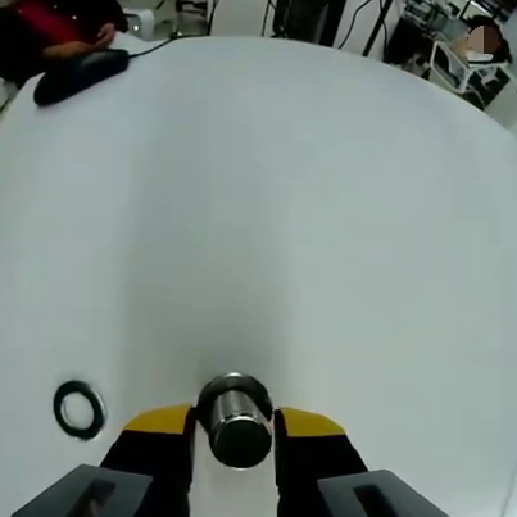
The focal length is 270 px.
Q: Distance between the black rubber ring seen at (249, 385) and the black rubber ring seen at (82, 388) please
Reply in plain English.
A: Measured in 3D, the distance from the black rubber ring seen at (249, 385) to the black rubber ring seen at (82, 388) is 92 mm.
